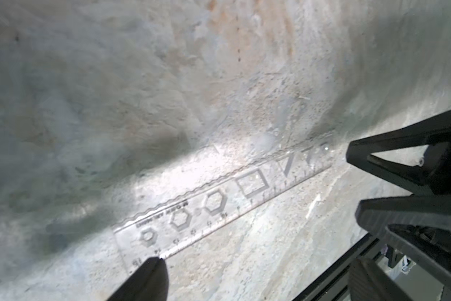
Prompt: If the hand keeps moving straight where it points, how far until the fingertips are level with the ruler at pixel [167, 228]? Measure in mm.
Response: 32 mm

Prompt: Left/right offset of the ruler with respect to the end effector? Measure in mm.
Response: left: 48 mm

